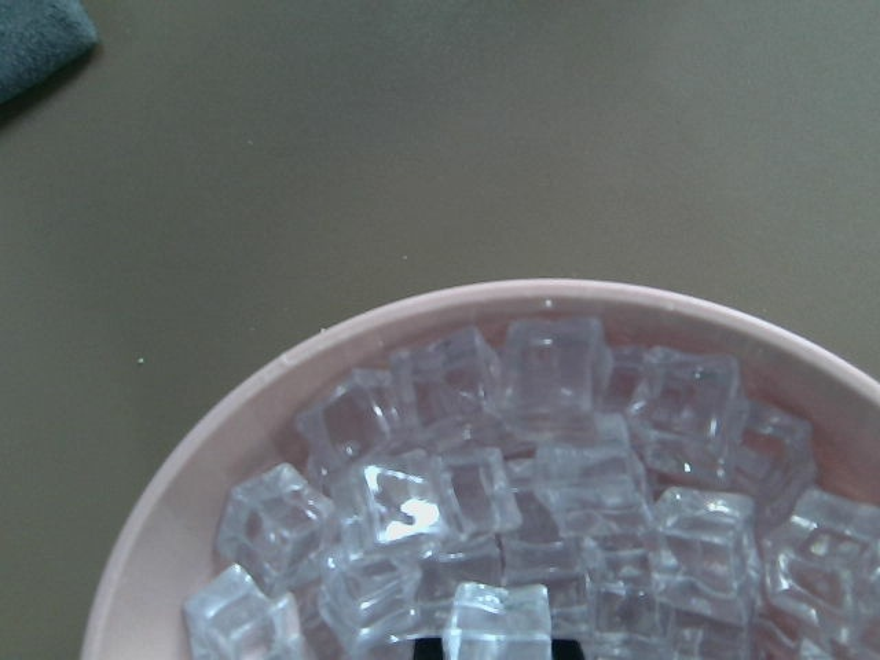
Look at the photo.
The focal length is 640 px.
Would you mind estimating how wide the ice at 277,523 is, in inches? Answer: 1.1 in
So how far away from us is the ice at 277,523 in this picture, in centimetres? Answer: 16.1 cm
